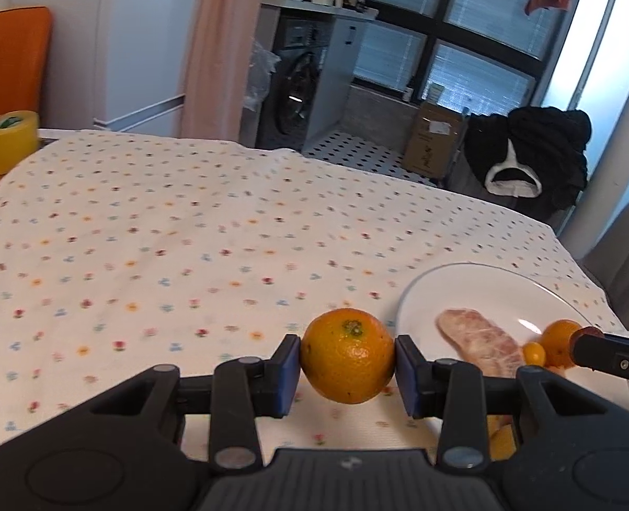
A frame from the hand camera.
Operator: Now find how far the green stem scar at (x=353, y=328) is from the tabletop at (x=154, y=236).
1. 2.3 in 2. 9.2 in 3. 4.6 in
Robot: 2. 9.2 in
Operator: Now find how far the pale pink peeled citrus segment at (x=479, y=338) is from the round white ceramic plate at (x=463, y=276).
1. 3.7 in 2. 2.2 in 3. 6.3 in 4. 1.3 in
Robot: 2. 2.2 in
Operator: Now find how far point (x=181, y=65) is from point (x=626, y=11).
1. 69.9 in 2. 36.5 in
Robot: 1. 69.9 in
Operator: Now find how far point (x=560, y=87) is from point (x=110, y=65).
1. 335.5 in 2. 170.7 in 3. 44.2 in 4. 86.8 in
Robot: 4. 86.8 in
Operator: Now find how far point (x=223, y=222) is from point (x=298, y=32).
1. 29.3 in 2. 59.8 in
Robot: 2. 59.8 in
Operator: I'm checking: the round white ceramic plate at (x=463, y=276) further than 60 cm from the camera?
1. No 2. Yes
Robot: 1. No
